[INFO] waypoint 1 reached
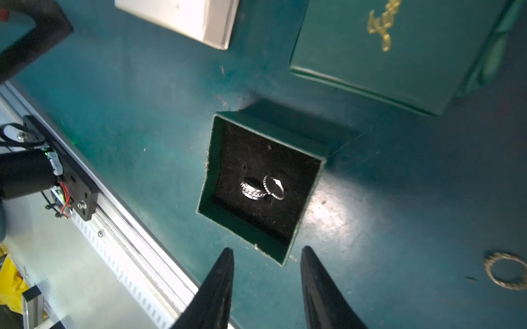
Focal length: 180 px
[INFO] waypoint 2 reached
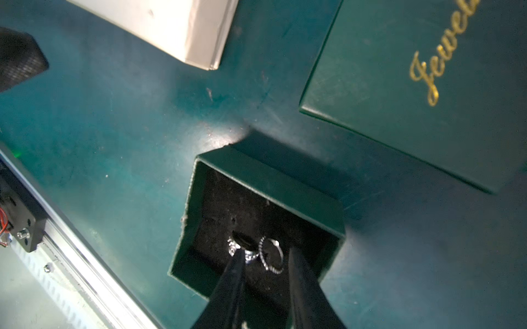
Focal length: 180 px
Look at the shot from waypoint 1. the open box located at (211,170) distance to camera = 159 millimeters.
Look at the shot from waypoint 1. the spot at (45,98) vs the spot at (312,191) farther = The spot at (45,98).
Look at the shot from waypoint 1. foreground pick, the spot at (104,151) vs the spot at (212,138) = The spot at (212,138).
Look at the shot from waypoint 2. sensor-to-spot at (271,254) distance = 107 millimeters.
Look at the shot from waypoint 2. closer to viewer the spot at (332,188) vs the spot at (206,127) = The spot at (332,188).
